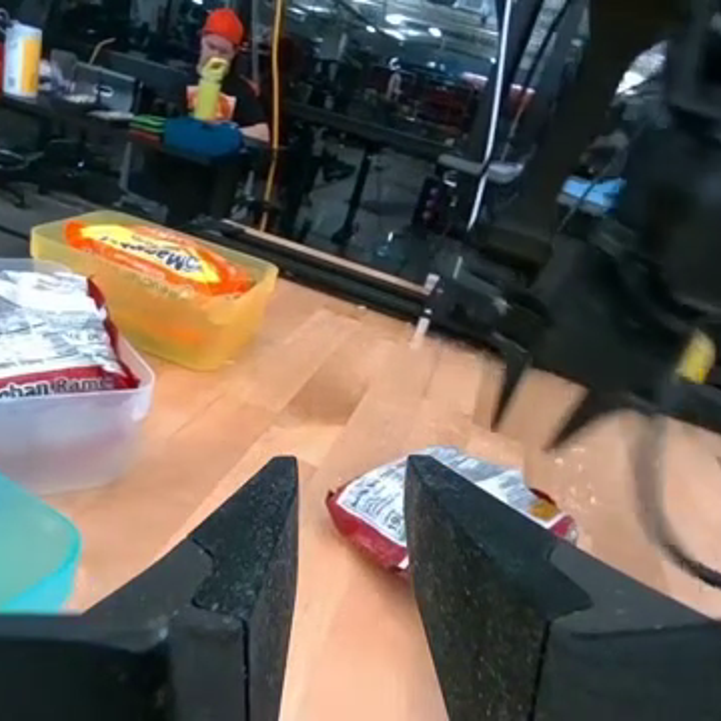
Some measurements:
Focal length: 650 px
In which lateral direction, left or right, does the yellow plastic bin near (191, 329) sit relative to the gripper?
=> left
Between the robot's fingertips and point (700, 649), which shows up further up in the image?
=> the robot's fingertips
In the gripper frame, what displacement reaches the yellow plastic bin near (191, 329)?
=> 87 millimeters left, then 88 millimeters down, then 384 millimeters forward
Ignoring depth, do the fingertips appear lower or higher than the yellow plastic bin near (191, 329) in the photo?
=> lower
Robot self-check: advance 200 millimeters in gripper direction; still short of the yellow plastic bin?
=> yes
